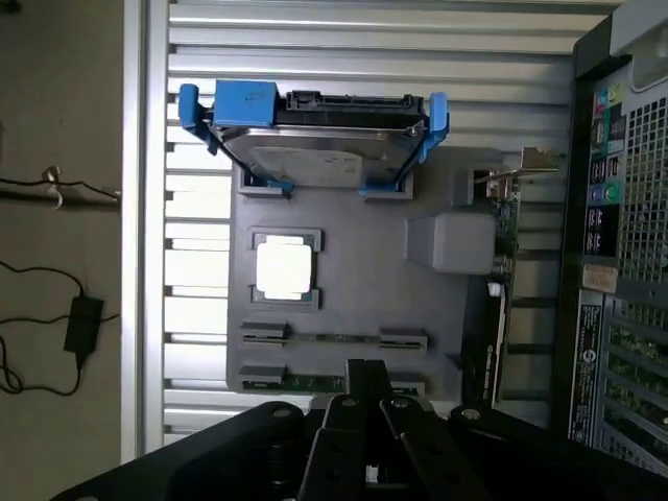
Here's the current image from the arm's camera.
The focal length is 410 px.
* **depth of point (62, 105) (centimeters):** 123.3
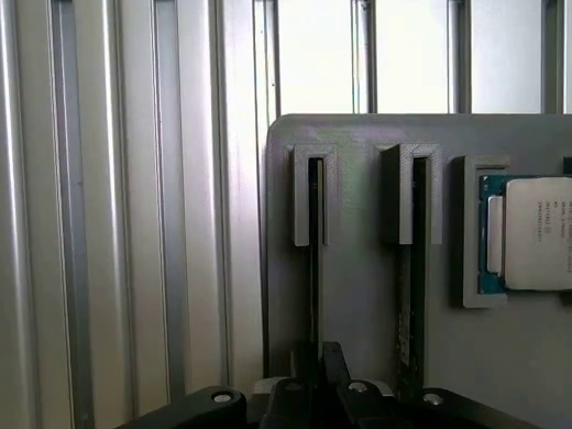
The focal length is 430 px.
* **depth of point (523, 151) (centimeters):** 17.3
